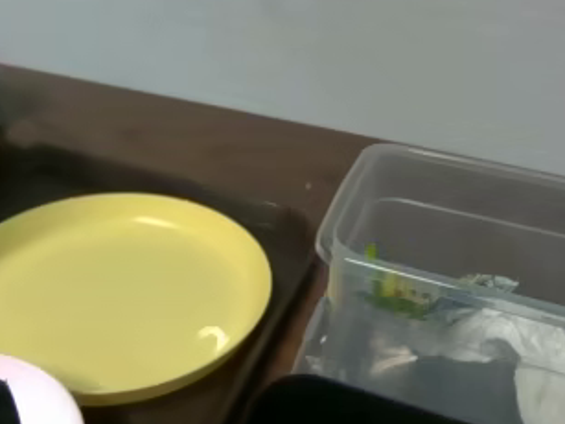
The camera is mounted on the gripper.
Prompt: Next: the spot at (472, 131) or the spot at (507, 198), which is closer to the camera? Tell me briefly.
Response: Should be the spot at (507, 198).

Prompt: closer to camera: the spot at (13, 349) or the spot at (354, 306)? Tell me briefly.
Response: The nearer one is the spot at (354, 306).

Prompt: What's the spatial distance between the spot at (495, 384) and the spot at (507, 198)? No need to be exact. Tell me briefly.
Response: Approximately 12 centimetres.

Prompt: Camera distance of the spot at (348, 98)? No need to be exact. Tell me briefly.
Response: The camera is 61 centimetres from the spot at (348, 98).

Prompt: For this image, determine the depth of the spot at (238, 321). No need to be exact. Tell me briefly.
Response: Somewhere near 35 centimetres.

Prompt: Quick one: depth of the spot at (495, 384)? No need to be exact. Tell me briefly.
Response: I'd say 26 centimetres.

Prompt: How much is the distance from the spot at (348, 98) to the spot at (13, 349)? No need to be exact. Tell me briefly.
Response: approx 41 centimetres

